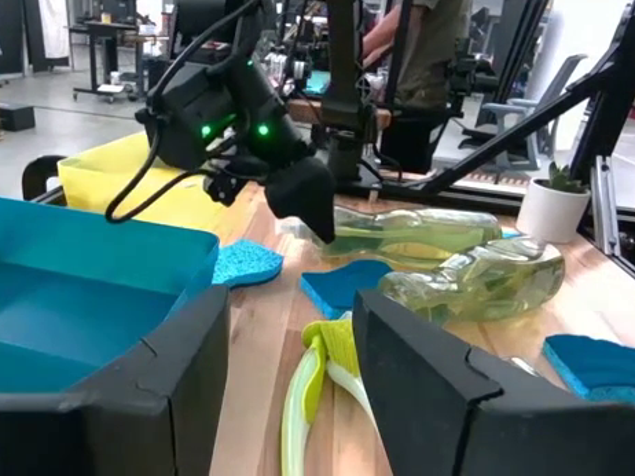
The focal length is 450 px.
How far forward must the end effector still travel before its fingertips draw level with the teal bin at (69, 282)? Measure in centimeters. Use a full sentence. Looking down the gripper's axis, the fingertips are behind the teal bin at (69, 282) by 28.5 centimeters.
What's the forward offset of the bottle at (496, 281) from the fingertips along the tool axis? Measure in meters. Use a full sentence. Ignoring sideways offset, the bottle at (496, 281) is ahead of the fingertips along the gripper's pointing direction by 0.275 meters.
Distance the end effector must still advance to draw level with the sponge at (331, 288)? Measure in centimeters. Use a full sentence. To be level with the sponge at (331, 288), the gripper must still advance 29.4 centimeters.
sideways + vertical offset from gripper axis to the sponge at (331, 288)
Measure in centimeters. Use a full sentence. In the gripper frame, pointing the fingers straight at the sponge at (331, 288) calls for a shift of 5.9 centimeters right and 14.4 centimeters down.
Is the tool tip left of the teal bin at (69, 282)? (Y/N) N.
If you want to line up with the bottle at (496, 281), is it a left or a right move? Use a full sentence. Relative to my fingers, the bottle at (496, 281) is on my right.
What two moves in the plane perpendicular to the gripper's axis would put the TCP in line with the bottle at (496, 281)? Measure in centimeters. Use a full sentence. The in-plane displacement from the gripper axis to the bottle at (496, 281) amounts to 20.8 centimeters right and 12.7 centimeters down.
